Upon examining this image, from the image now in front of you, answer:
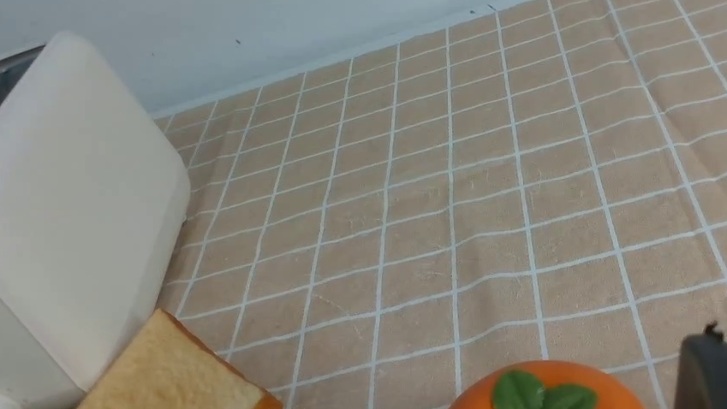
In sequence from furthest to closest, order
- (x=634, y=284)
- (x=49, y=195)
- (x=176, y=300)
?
(x=176, y=300) → (x=49, y=195) → (x=634, y=284)

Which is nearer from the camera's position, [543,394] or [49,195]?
[543,394]

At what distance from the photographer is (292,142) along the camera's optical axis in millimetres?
685

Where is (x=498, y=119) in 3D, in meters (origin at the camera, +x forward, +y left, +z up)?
(0.579, -0.102, 0.065)

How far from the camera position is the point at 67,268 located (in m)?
0.459

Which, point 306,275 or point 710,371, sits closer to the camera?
point 710,371

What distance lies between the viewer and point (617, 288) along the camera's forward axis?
406mm

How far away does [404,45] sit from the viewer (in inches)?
29.44

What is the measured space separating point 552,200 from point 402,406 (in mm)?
165

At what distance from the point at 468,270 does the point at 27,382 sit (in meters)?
0.253

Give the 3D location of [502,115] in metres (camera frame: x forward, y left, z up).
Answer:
(0.583, -0.105, 0.068)

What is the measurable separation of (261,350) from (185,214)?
0.577ft

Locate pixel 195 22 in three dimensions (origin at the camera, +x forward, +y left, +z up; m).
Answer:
(0.801, 0.166, 0.182)

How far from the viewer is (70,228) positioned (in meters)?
0.475

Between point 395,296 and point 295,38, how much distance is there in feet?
1.335

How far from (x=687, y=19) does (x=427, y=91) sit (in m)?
0.216

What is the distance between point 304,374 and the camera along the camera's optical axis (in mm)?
455

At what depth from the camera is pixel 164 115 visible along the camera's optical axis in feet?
2.775

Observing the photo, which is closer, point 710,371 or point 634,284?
point 710,371

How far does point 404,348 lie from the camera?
438 millimetres

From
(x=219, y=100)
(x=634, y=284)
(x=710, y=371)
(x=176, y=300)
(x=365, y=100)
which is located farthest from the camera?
(x=219, y=100)

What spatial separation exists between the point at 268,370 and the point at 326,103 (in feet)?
1.026

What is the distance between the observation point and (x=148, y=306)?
1.719 ft
